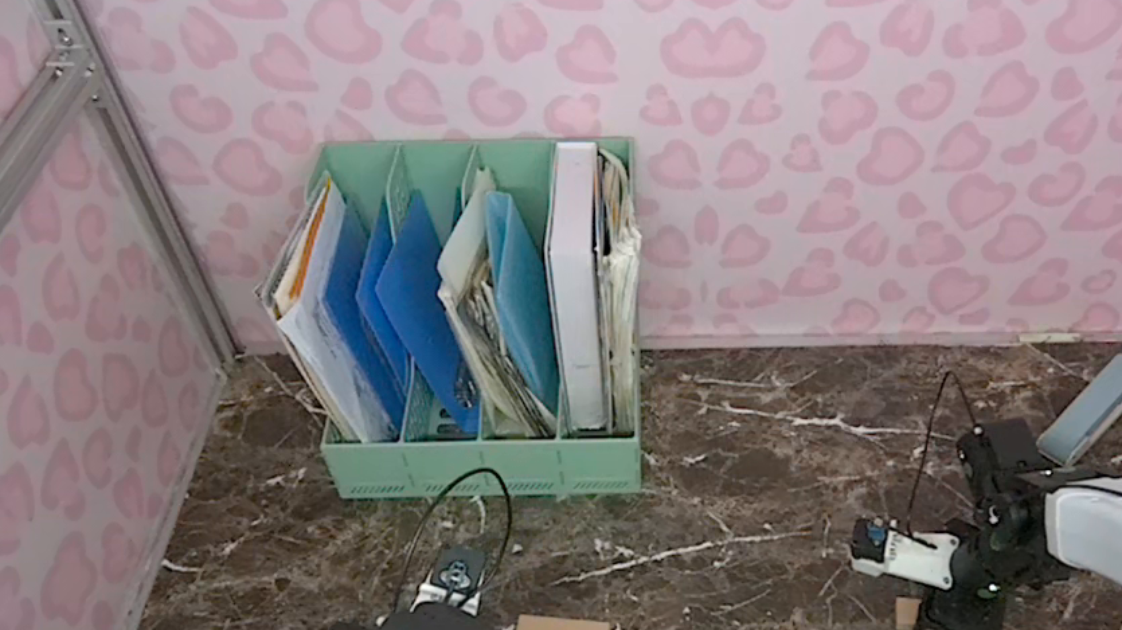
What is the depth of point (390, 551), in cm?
105.3
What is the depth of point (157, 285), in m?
1.13
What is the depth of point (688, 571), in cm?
103.5
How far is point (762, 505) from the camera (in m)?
1.08
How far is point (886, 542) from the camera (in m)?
0.90
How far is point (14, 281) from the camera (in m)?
0.90
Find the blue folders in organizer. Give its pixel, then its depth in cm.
(395, 315), 100.8 cm
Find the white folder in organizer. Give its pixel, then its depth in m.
(575, 276), 0.961 m
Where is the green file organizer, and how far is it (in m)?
(449, 317), 0.973 m
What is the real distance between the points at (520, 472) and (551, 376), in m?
0.11
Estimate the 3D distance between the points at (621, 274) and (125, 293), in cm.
54.3
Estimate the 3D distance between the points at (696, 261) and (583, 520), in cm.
33.9
